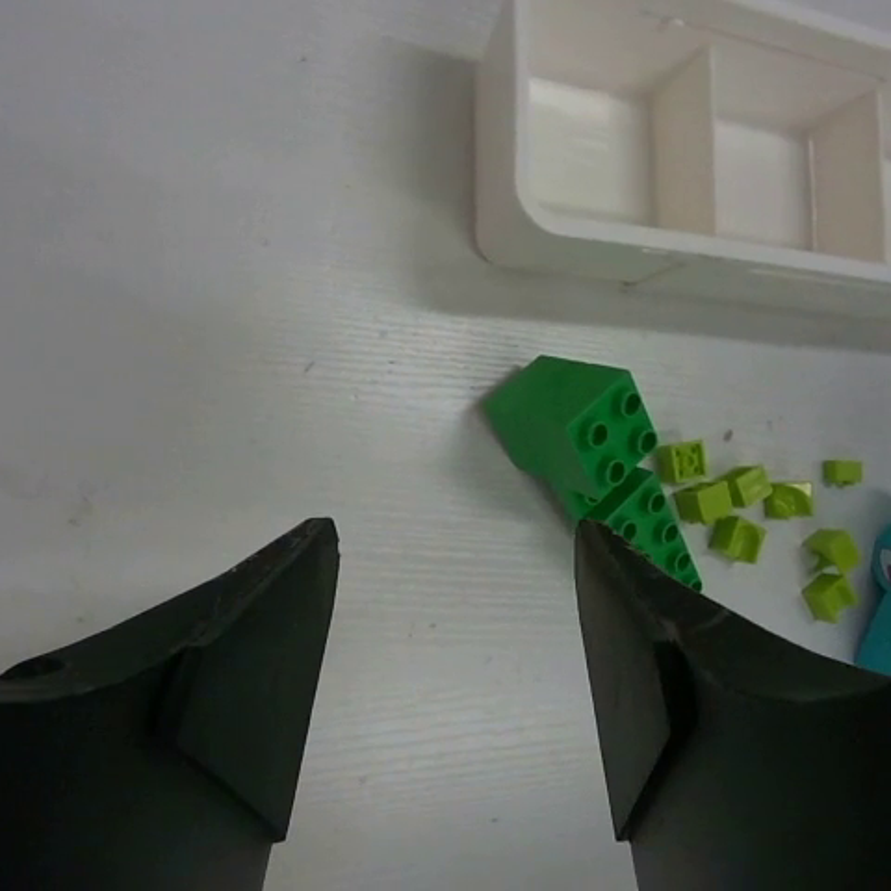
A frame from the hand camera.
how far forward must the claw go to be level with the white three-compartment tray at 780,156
About 9.2 inches
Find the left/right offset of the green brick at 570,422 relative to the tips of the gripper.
Right 1.2 inches
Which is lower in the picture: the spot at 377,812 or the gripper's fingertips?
The spot at 377,812
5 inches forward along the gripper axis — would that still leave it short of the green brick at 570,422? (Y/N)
N
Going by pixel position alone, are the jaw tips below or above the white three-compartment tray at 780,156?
Below
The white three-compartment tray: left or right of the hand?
Right
